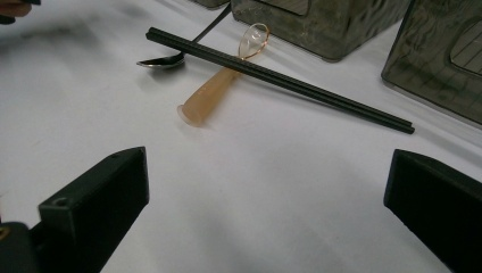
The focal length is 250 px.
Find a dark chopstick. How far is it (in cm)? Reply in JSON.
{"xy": [156, 35], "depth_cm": 23.1}
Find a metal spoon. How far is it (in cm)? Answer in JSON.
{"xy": [169, 61], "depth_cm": 23.2}
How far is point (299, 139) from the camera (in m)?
0.17
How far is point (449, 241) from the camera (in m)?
0.07
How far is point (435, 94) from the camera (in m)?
0.17
